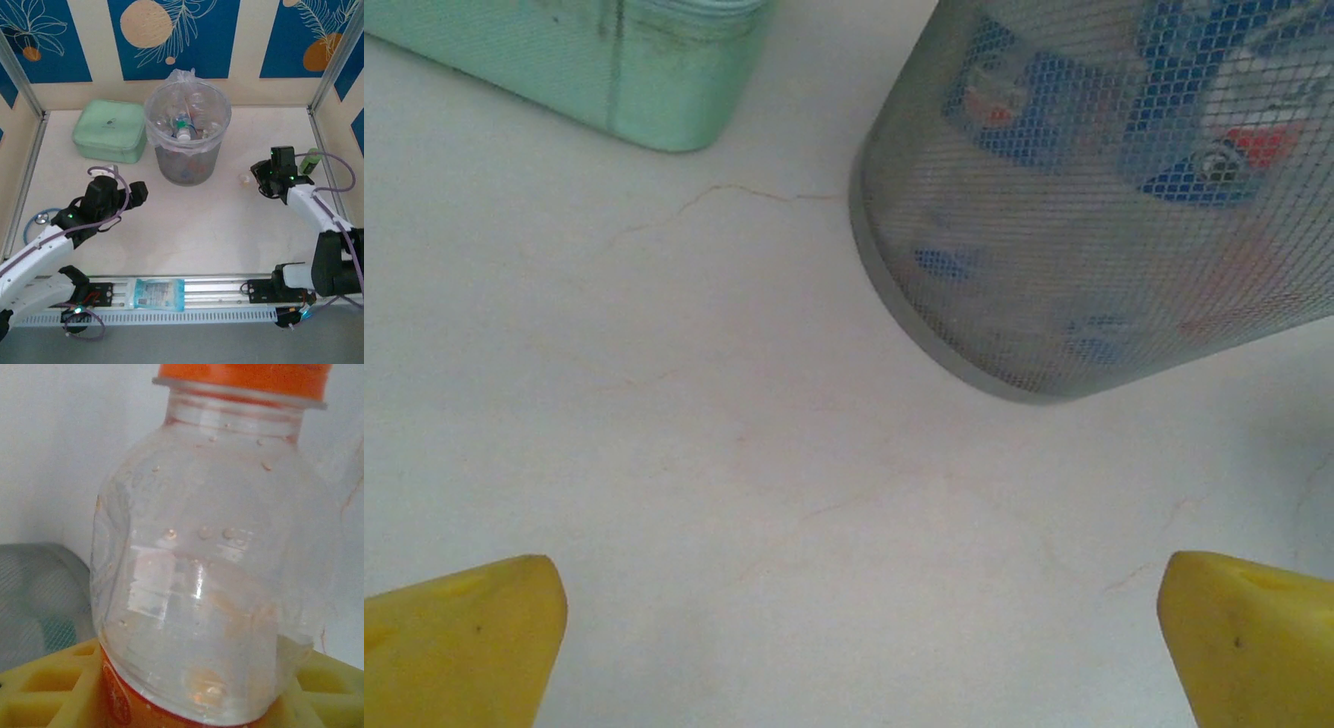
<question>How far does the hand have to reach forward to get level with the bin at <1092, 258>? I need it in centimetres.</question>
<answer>~15.1 cm.</answer>
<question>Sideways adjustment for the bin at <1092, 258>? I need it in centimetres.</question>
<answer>Right by 8.9 cm.</answer>
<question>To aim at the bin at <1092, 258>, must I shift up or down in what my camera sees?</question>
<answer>Up.</answer>
